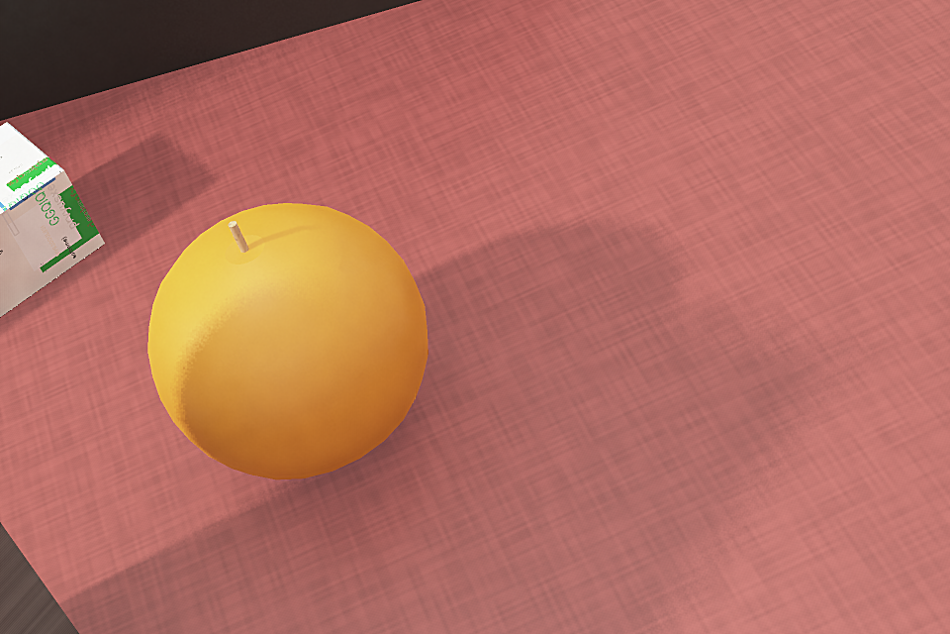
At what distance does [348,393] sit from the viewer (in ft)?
1.758

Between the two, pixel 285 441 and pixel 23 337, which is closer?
pixel 285 441

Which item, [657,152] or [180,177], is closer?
[657,152]

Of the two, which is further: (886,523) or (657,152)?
(657,152)

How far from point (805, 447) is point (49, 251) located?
0.288 m

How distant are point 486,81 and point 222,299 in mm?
197

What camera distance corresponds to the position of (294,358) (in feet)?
1.733

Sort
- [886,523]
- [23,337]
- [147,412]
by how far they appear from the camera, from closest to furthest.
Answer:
[886,523], [147,412], [23,337]

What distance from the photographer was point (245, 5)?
2.424ft

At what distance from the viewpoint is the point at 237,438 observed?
1.771ft

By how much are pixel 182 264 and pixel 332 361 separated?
0.058 m

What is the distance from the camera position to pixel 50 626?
1.642 feet

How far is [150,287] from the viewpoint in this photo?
26.21 inches

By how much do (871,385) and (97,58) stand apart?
0.354 metres

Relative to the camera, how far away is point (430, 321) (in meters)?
0.615

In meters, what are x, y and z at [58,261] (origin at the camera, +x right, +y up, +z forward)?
(-0.149, 0.020, 0.680)

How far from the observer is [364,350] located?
536 millimetres

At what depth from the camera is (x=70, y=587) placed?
1.890 feet

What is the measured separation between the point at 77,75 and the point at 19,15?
1.37 inches

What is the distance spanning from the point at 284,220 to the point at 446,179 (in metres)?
0.123

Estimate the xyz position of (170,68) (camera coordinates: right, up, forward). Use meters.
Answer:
(-0.121, 0.099, 0.756)

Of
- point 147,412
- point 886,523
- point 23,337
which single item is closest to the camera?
point 886,523

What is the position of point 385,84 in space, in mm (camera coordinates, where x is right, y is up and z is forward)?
(-34, 87, 712)
